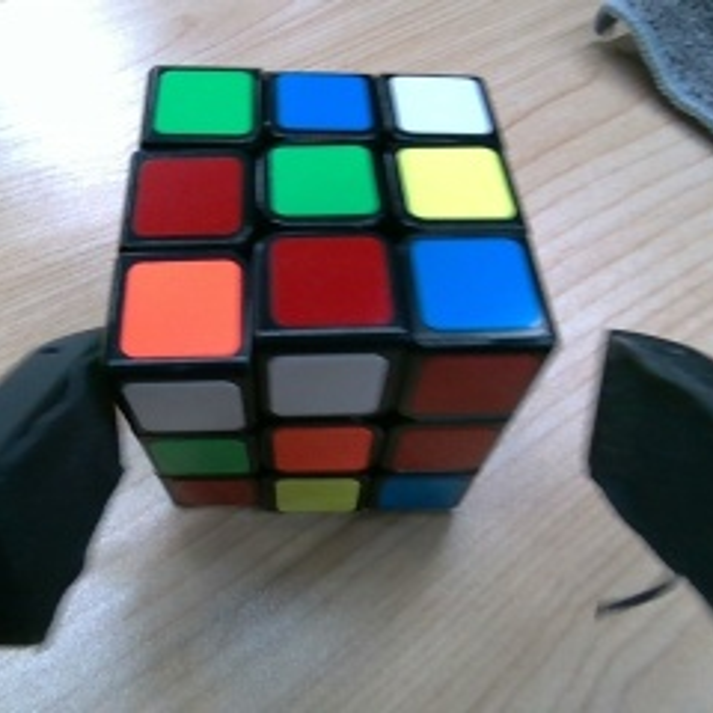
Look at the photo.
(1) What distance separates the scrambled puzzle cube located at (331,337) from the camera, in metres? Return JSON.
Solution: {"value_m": 0.080}
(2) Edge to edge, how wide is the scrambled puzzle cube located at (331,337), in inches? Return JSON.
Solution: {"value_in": 2.1}
